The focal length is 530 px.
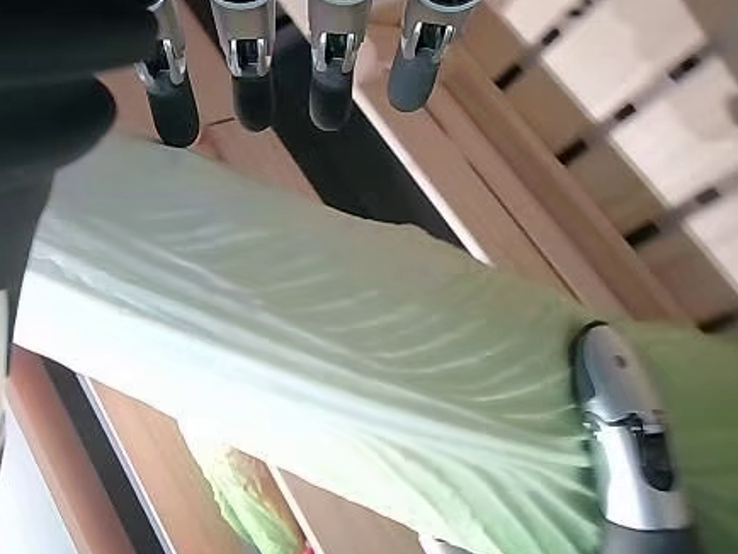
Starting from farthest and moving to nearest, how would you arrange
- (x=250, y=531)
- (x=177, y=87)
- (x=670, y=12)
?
(x=250, y=531) > (x=670, y=12) > (x=177, y=87)

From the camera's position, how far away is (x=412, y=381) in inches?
6.24

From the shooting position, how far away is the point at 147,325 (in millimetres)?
138

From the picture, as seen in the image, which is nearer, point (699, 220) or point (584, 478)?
point (584, 478)

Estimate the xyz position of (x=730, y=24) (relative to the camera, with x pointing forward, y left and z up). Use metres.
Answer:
(0.395, -0.239, 0.169)

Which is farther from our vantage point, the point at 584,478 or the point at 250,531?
the point at 250,531

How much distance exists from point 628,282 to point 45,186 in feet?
1.563

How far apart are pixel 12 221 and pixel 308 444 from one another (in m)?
0.114

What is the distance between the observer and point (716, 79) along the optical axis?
1.338 feet

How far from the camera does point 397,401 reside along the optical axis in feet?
0.511

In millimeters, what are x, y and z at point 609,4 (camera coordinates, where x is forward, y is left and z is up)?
(431, -177, 204)

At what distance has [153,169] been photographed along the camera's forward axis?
0.496ft

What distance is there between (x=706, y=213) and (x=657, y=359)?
268 mm

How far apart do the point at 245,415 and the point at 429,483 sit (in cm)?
5.8

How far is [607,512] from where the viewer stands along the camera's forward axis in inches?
7.01

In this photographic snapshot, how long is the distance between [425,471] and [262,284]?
0.072m

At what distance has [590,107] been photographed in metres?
0.458

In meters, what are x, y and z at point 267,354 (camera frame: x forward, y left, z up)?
(0.146, 0.028, -0.021)

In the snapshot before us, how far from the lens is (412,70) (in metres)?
0.157

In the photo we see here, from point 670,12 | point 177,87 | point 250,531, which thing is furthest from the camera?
point 250,531

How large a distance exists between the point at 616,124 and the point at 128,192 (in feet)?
1.354

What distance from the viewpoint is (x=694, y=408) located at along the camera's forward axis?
0.214m

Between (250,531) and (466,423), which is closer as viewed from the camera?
(466,423)
